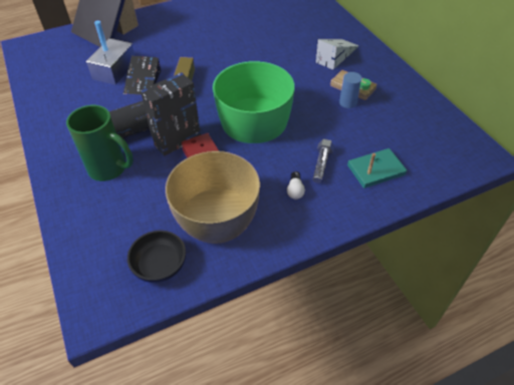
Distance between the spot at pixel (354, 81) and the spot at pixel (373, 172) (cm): 19.2 centimetres
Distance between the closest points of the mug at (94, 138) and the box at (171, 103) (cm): 5.9 centimetres
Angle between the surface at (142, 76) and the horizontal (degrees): 22 degrees
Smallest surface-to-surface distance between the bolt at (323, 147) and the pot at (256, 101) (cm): 7.2 centimetres
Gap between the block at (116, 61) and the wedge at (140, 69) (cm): 1.0 centimetres
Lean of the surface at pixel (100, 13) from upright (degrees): 39 degrees
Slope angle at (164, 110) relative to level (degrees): 90 degrees
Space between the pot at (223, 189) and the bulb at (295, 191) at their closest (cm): 5.7 centimetres
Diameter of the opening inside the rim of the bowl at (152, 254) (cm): 7.8 centimetres
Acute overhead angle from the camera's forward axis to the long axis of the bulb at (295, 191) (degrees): 3 degrees
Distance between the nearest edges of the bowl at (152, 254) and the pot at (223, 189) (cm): 1.3 centimetres
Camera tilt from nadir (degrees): 39 degrees
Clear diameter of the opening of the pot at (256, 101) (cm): 13.9 centimetres
